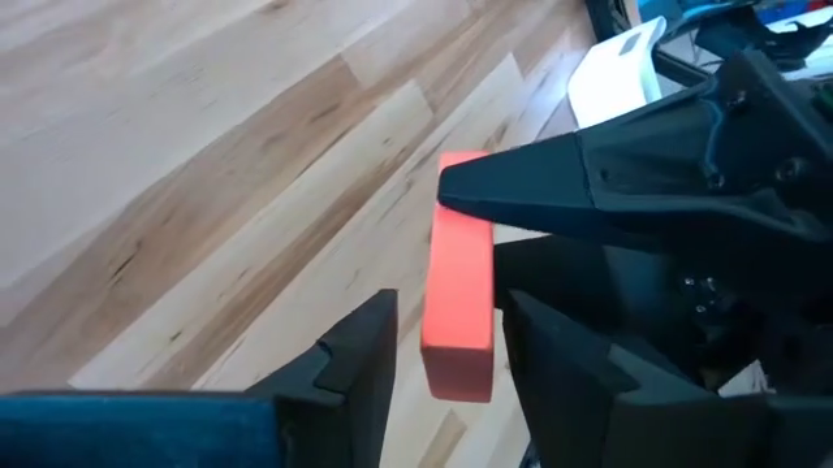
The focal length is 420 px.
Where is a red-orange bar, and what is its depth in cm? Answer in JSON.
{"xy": [458, 319], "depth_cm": 8.7}
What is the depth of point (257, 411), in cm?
3.5
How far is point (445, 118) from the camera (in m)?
0.354
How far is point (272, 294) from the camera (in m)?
0.248
